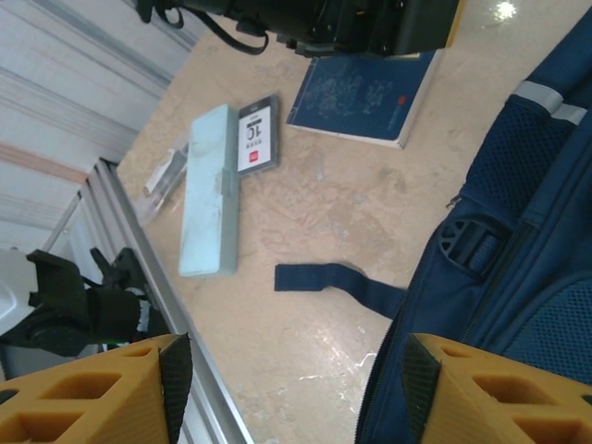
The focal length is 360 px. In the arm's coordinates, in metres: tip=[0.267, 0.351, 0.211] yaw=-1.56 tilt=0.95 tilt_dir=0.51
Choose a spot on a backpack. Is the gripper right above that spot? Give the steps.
Backpack: at (498, 309)
Going straight down, the gripper lands at: (459, 350)
Offset right in the picture ≈ 0.034 m
Offset up in the picture ≈ 0.020 m
Picture right, in the arm's axes = (cos(yaw), sin(yaw)) = (cos(-1.56), sin(-1.56)) = (0.011, -1.000)
Picture up, in the arm's axes = (-sin(yaw), cos(yaw)) = (1.000, 0.011)
Move = offset right * picture right + offset up * picture up = 0.034 * (0.011, -1.000) + 0.020 * (1.000, 0.011) = (0.020, -0.034) m
Goal = tip + move = (0.267, 0.351) + (0.020, -0.034) = (0.287, 0.317) m
Distance to move = sqrt(0.020^2 + (-0.034)^2) = 0.039 m
Lined up (within 0.02 m)? 0.039 >= 0.02, so no
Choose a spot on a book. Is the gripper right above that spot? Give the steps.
Book: at (361, 99)
Going straight down, the gripper lands at: (459, 350)
Offset right in the picture ≈ -0.047 m
Offset up in the picture ≈ 0.213 m
Picture right, in the arm's axes = (cos(yaw), sin(yaw)) = (cos(-1.56), sin(-1.56)) = (0.011, -1.000)
Picture up, in the arm's axes = (-sin(yaw), cos(yaw)) = (1.000, 0.011)
Move = offset right * picture right + offset up * picture up = -0.047 * (0.011, -1.000) + 0.213 * (1.000, 0.011) = (0.212, 0.049) m
Goal = tip + move = (0.267, 0.351) + (0.212, 0.049) = (0.479, 0.400) m
Distance to move = sqrt(0.212^2 + 0.049^2) = 0.218 m
Lined up (within 0.02 m)? 0.218 >= 0.02, so no
